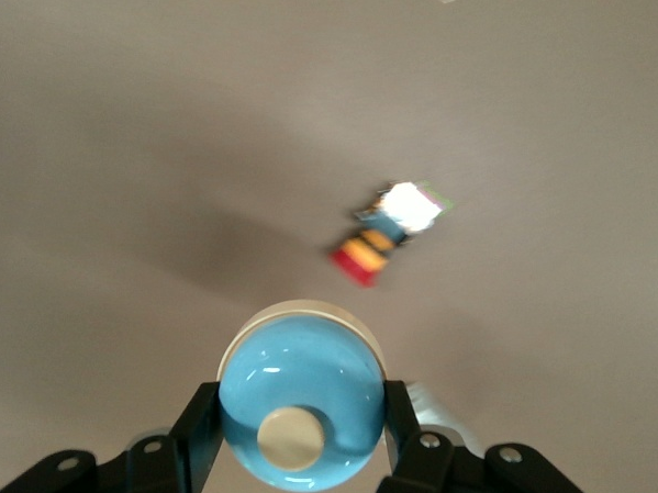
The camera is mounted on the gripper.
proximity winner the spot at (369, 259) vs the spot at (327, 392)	the spot at (327, 392)
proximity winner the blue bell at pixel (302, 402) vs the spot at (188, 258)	the blue bell at pixel (302, 402)
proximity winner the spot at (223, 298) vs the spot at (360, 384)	the spot at (360, 384)
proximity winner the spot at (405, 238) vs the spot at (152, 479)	the spot at (152, 479)
